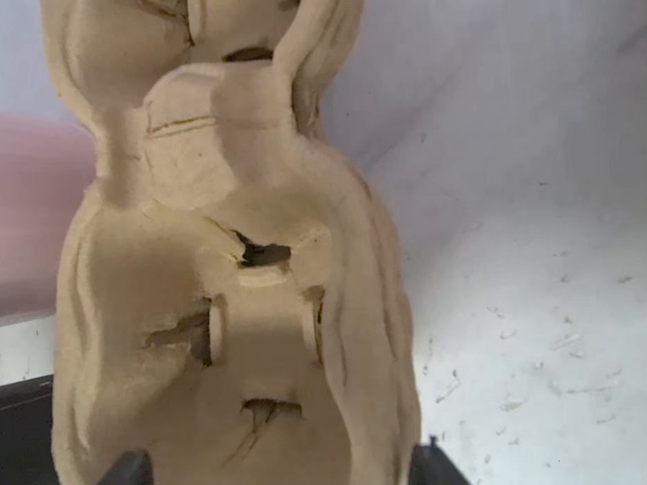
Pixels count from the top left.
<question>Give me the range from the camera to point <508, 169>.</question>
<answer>0.152 m.</answer>
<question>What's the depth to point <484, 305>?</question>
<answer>0.157 m.</answer>
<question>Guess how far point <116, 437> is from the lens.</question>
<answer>0.142 m.</answer>
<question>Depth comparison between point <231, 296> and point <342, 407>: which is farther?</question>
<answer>Point <231, 296>.</answer>
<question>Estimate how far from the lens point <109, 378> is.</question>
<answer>0.141 m.</answer>
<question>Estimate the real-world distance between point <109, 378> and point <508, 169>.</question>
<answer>0.137 m.</answer>
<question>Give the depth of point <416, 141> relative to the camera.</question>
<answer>0.162 m.</answer>
